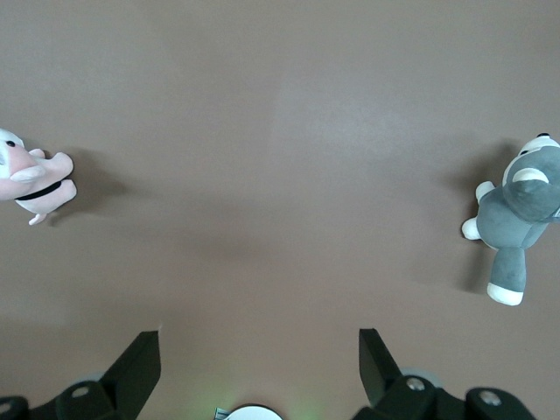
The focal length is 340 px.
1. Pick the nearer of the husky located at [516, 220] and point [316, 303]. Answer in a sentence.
Comparing how far the husky located at [516, 220] and point [316, 303] are from the camera, the nearer is the husky located at [516, 220].
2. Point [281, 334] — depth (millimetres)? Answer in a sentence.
Looking through the camera, point [281, 334] is about 685 millimetres away.
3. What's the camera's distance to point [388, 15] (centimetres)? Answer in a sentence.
The estimated depth of point [388, 15] from the camera is 58.1 centimetres.
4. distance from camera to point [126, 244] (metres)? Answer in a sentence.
From the viewpoint of this photo, point [126, 244] is 0.664 metres away.
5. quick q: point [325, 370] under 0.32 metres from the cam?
no
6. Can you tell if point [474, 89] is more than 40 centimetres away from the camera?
yes
